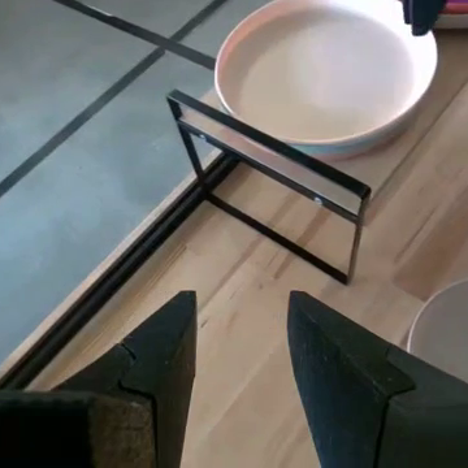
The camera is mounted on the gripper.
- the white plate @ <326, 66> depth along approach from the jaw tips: 13.0 in
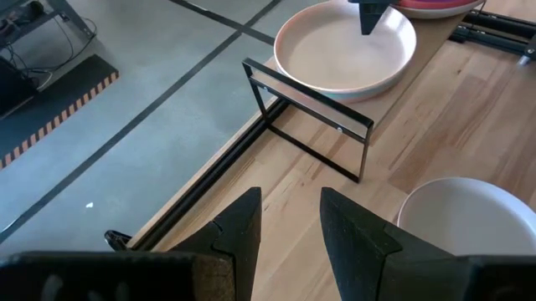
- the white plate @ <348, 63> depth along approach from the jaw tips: 12.3 in
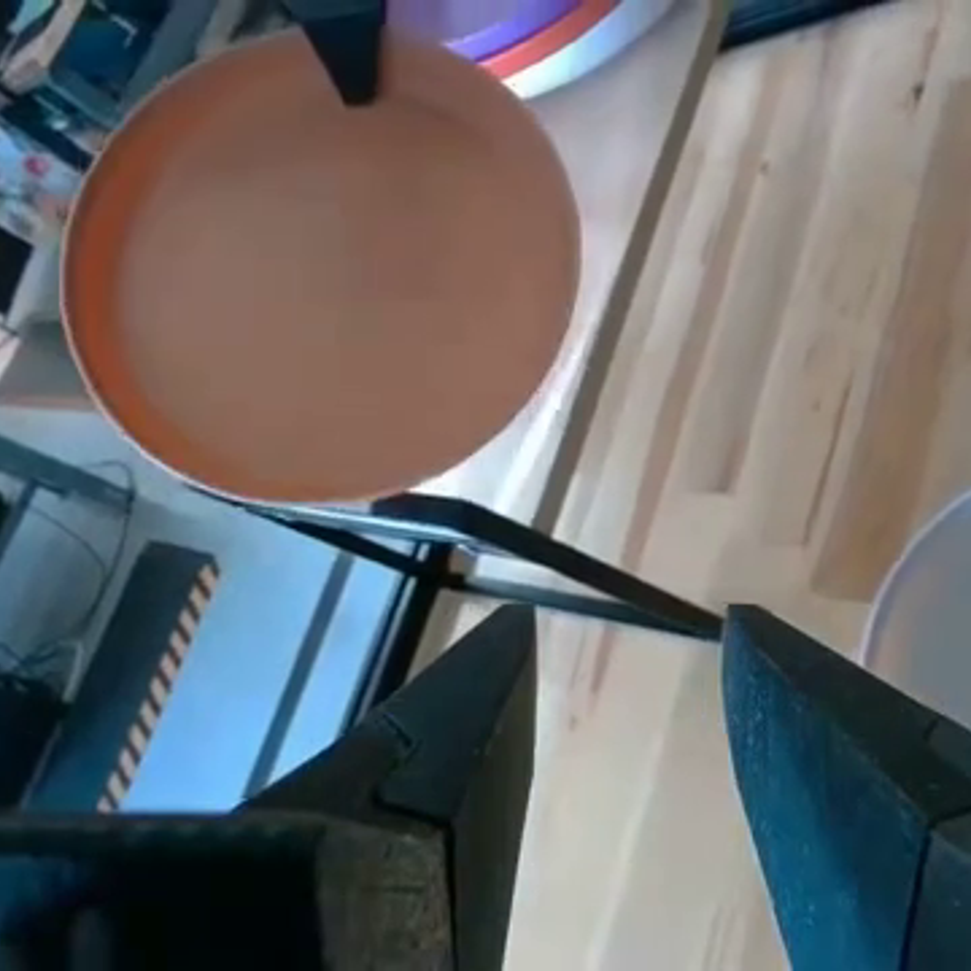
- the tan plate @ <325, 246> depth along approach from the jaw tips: 9.8 in
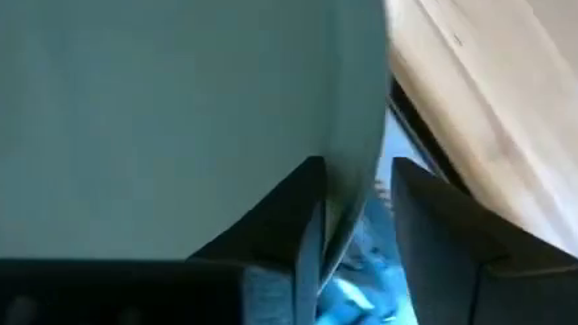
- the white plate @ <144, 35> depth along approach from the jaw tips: 1.7 in
